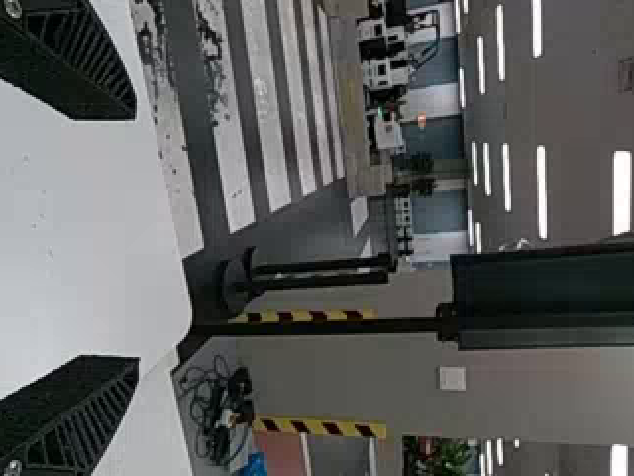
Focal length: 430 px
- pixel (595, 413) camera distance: 2.11 meters.
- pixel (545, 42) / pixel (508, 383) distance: 4.75 meters.
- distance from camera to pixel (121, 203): 0.50 meters.
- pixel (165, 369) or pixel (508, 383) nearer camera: Pixel (165, 369).
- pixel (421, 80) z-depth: 13.79 meters.
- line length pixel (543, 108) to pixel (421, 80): 8.86 meters.
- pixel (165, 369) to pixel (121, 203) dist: 0.26 meters.
